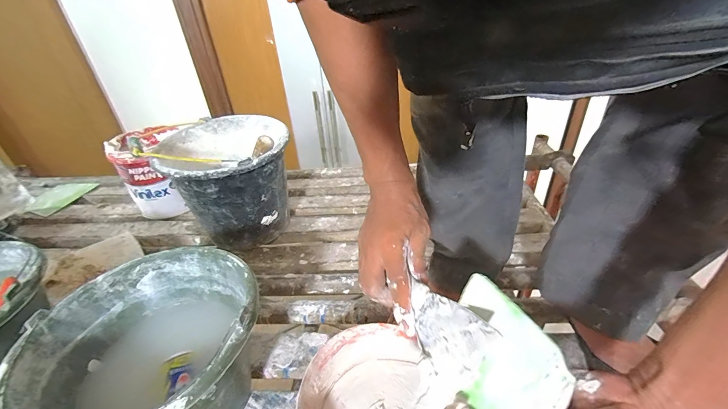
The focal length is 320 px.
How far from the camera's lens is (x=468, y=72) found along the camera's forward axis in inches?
6.58

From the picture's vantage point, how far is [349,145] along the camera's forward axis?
2611 millimetres

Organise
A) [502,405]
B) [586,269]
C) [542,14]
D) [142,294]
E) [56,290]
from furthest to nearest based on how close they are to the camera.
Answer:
[56,290], [142,294], [586,269], [502,405], [542,14]

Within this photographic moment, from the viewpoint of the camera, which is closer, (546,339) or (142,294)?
(546,339)

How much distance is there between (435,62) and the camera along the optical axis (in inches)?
6.57

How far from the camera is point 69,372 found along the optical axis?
1.245ft

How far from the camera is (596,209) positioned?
15.05 inches

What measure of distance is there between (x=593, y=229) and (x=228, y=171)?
54.9cm

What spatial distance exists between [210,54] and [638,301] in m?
2.551

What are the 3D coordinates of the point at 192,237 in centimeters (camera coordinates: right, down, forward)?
(-40.3, 7.7, 76.4)

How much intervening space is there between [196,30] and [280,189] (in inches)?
78.57

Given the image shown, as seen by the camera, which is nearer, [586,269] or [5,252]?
[586,269]

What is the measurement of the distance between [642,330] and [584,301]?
0.068 meters

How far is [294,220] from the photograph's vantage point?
800mm

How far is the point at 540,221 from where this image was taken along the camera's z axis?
0.714m

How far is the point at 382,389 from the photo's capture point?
0.438 meters

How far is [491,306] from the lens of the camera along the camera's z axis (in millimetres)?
287

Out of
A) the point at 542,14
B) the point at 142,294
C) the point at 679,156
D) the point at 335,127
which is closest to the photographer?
the point at 542,14

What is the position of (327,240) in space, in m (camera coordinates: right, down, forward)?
(-0.085, 0.084, 0.746)

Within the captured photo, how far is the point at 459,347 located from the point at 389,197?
0.532ft

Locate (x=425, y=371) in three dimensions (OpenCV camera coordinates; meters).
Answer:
(0.051, 0.137, 0.266)

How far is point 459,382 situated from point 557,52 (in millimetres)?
225
